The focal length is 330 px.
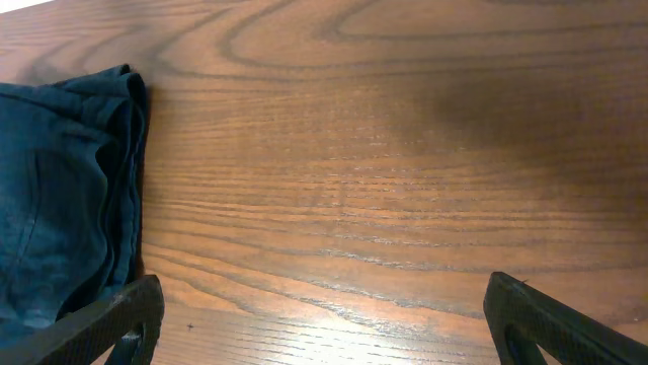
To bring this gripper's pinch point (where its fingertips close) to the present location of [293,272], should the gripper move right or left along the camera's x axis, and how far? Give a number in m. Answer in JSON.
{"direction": "left", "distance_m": 0.022}

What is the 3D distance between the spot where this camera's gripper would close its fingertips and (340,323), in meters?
0.169

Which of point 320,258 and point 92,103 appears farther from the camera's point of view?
point 92,103

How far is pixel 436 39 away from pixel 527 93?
79 mm

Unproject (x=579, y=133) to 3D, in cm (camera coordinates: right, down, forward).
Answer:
(17.3, -3.2, 21.8)

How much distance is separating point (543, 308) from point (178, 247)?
294 mm

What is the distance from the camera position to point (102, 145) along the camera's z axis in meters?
0.312

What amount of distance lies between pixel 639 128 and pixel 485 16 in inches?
4.99

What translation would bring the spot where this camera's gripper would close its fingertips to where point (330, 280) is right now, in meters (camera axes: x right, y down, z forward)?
(0.008, 0.042, 0.160)

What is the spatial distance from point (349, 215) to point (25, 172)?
318 millimetres

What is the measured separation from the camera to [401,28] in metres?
0.268

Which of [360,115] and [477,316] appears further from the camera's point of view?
[360,115]

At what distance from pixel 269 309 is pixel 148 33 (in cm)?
31.9

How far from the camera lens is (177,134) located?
32.4 centimetres

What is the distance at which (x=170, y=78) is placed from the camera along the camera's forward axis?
0.338 m

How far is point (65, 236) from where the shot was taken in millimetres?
306

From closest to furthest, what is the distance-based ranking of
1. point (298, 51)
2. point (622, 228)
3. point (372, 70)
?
point (622, 228), point (372, 70), point (298, 51)

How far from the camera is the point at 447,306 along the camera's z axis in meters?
0.226

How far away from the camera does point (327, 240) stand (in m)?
0.260

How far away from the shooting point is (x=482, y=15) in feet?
0.819

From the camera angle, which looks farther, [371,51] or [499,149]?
[371,51]

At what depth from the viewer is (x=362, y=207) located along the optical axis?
256 millimetres

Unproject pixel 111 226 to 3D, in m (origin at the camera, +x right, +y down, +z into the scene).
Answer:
(-0.204, 0.044, 0.318)

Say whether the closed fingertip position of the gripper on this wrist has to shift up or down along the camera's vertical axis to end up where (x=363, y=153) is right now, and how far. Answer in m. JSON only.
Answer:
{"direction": "up", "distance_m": 0.057}

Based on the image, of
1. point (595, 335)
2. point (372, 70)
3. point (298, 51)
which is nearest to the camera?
point (595, 335)

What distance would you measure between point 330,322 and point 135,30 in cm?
37.0

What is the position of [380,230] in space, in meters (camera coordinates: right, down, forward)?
(0.045, 0.037, 0.249)
